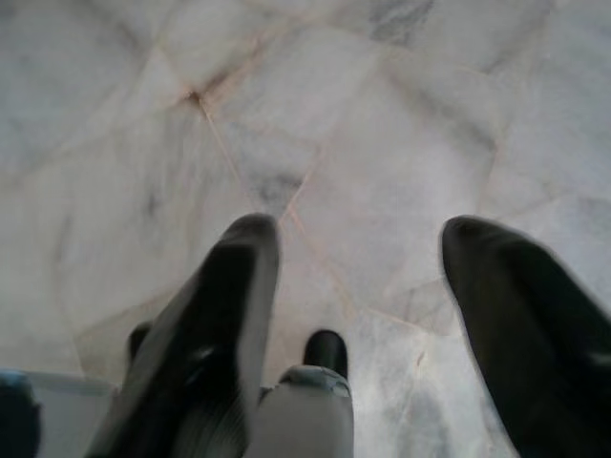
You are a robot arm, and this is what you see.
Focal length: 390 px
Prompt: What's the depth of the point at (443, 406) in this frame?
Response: 58.7 cm.

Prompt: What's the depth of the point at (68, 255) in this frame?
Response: 68.0 cm.

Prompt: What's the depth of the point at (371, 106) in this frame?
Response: 68.3 cm.

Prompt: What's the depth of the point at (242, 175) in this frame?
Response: 67.8 cm.

